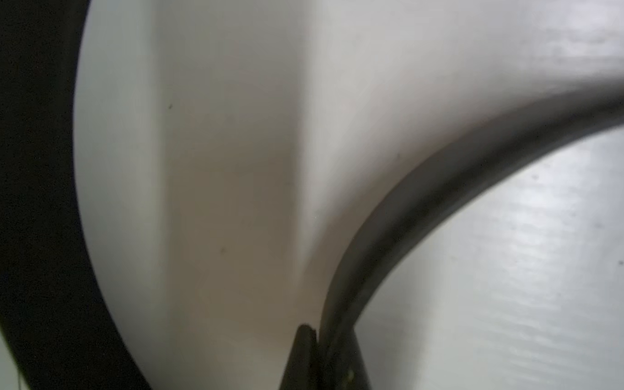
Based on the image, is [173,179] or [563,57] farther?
[173,179]

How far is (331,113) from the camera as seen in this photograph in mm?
89

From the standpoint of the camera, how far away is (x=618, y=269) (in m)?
0.081

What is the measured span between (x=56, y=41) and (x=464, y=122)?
134 mm

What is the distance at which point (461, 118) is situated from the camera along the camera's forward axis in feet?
0.260

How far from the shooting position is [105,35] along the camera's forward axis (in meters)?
0.101

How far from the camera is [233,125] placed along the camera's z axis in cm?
9.9

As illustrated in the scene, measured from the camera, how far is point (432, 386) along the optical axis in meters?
0.111

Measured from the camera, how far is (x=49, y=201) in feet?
0.412

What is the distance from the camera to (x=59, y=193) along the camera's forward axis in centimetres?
12.5

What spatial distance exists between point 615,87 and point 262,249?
108 millimetres

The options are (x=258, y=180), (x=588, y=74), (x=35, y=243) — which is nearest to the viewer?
(x=588, y=74)

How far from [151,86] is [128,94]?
0.033ft

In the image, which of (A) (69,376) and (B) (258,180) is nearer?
(B) (258,180)

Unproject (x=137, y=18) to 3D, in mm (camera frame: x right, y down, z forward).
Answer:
(-56, -53, 96)

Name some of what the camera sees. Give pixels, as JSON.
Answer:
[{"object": "loose belt", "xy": [458, 160]}]

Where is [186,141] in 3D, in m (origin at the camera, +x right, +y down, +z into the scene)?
(-0.043, -0.018, 0.106)

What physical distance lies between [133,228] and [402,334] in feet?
0.354
